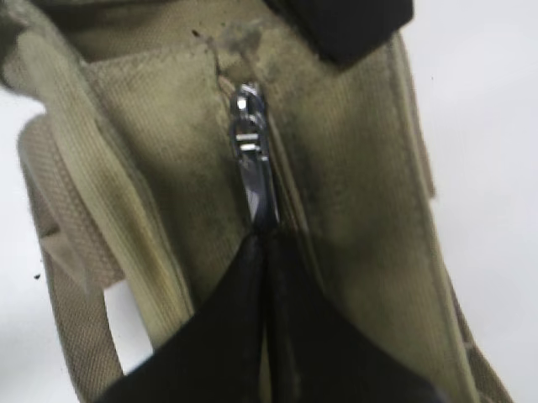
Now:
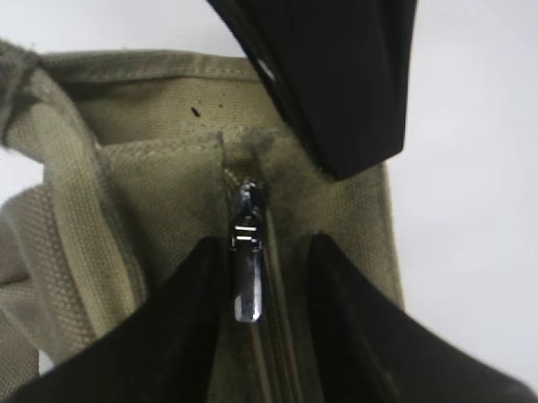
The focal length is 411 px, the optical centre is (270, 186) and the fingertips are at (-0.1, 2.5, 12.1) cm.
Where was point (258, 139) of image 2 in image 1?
[240, 34]
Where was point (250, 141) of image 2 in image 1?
[231, 37]
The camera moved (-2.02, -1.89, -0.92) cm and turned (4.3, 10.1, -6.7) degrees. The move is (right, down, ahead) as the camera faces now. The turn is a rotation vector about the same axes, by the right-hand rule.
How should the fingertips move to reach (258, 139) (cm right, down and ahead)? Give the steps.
In image 1: (240, 34)
Lens distortion: small
With the camera's turn undone = (240, 34) rotated by (-4.3, -10.1, 6.7) degrees = (184, 58)
Shift in y = 58 - 139 = -81 px
Pixels from centre = 58 - 186 = -128 px
Depth = (focal length * move down - pixels from centre * move ahead) / shift = (411 * (-1.89) - (-128) * (-0.92)) / (-81) = (-776.79 - 117.76) / (-81) = -894.55 / (-81) = 11.0 cm
Right of the camera = (x - centre x) * depth / focal length = (258 - 270) * 11.0 / 411 = -0.3 cm
Down from the camera = (y - centre y) * depth / focal length = (139 - 186) * 11.0 / 411 = -1.3 cm
From the fingertips = (right, down, depth) - fingertips = (-0.3, -1.3, 11.0) - (-0.1, 2.5, 12.1) = (-0.2, -3.8, -1.1) cm
If I closed now, would that point be between the fingertips? no
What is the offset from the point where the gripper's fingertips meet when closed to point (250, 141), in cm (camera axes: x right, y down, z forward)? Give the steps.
In image 1: (231, 37)
Lens distortion: small
With the camera's turn undone = (231, 37) rotated by (-4.3, -10.1, 6.7) degrees = (174, 60)
Shift in y = 60 - 141 = -81 px
Pixels from centre = 60 - 186 = -126 px
Depth = (focal length * move down - pixels from centre * move ahead) / shift = (411 * (-1.89) - (-126) * (-0.92)) / (-81) = (-776.79 - 115.92) / (-81) = -892.71 / (-81) = 11.0 cm
Right of the camera = (x - centre x) * depth / focal length = (250 - 270) * 11.0 / 411 = -0.5 cm
Down from the camera = (y - centre y) * depth / focal length = (141 - 186) * 11.0 / 411 = -1.2 cm
From the fingertips = (right, down, depth) - fingertips = (-0.5, -1.2, 11.0) - (-0.1, 2.5, 12.1) = (-0.4, -3.7, -1.1) cm
If I closed now, would that point be between the fingertips? no
